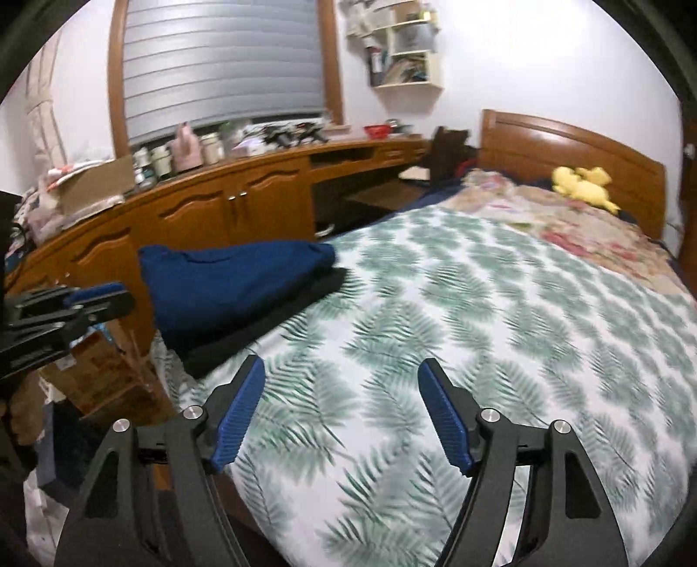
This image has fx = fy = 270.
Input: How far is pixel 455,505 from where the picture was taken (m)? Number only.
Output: 0.19
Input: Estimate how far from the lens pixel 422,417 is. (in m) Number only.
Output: 0.30
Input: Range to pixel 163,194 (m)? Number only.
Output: 0.77
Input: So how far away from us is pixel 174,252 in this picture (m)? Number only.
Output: 0.44
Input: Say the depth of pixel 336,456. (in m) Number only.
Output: 0.25
